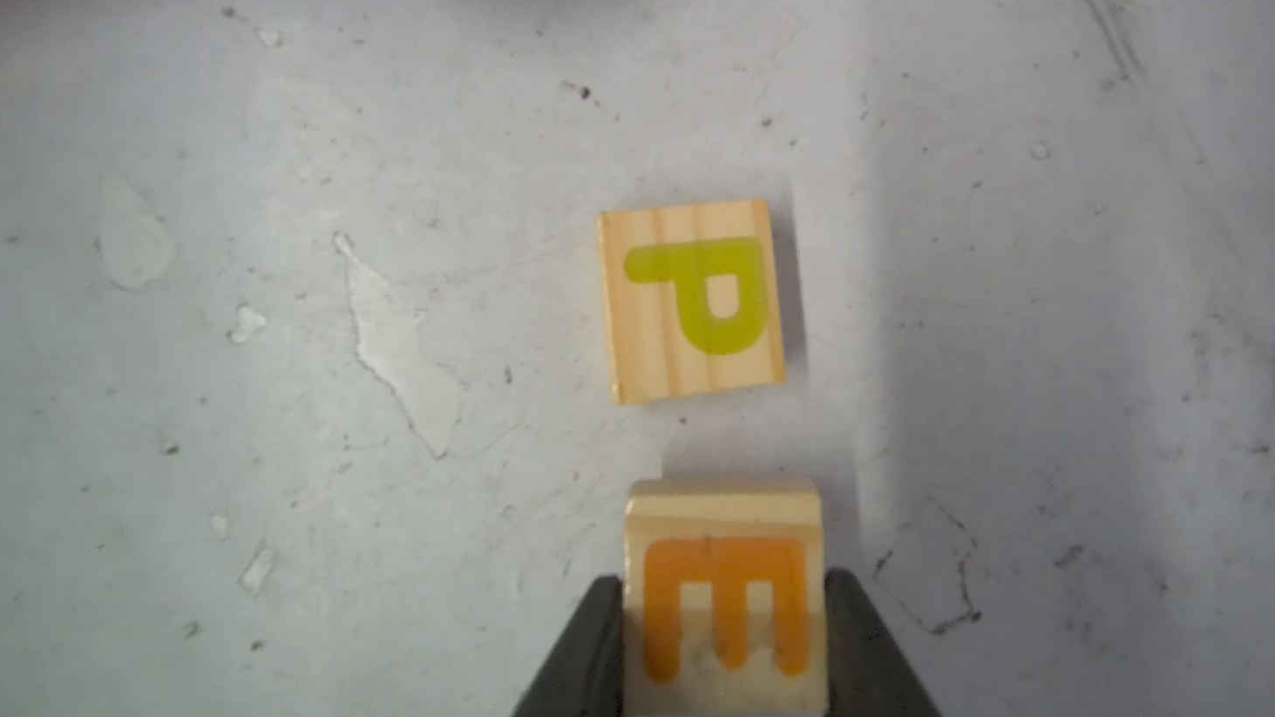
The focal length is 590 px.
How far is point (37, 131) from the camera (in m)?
0.10
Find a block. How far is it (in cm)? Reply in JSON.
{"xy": [722, 598], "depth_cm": 8.8}
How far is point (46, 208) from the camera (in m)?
0.10
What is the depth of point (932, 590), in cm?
11.7
